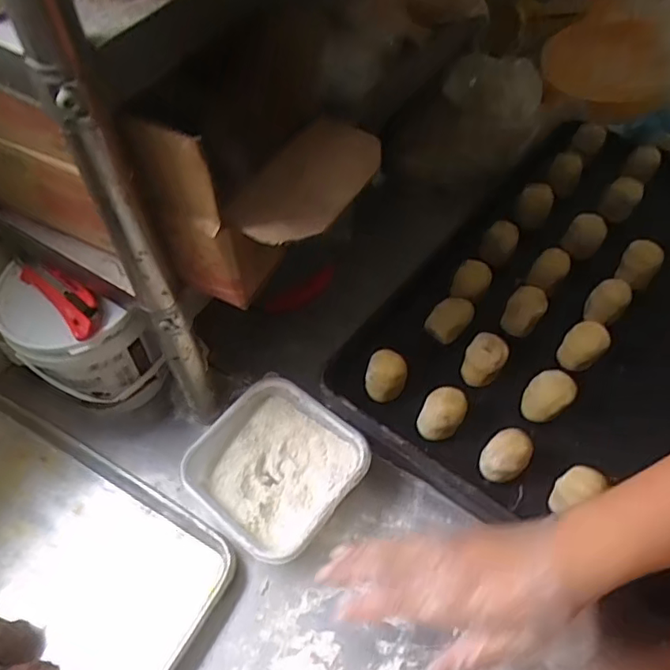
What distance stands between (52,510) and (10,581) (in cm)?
7.8

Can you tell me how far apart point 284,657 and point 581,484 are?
31.9 cm

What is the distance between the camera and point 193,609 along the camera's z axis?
58.4 centimetres

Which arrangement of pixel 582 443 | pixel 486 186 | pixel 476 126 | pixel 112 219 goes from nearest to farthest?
1. pixel 112 219
2. pixel 582 443
3. pixel 476 126
4. pixel 486 186

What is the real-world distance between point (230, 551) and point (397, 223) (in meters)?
0.587

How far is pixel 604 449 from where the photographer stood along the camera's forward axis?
61.0cm

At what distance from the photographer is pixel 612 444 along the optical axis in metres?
0.612

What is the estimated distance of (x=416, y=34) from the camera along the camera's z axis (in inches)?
30.85

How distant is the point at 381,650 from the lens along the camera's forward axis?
21.74 inches

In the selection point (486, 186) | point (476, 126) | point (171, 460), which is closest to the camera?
point (171, 460)

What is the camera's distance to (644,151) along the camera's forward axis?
2.659 ft

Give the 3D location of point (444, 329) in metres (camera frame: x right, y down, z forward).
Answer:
(0.125, -0.007, 0.674)

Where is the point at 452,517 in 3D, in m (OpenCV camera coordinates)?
(0.125, 0.195, 0.626)

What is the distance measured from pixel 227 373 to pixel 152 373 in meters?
0.098

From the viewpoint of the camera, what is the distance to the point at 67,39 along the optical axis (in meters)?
0.324

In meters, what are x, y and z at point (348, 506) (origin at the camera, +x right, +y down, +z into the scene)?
(0.014, 0.185, 0.626)

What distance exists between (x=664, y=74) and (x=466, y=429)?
693mm

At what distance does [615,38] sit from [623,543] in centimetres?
86.2

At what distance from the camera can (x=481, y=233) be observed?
2.393 ft

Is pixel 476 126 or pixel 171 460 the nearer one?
pixel 171 460

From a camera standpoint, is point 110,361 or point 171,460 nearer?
point 110,361

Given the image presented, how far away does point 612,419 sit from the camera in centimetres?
62.9

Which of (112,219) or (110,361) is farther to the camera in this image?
(110,361)
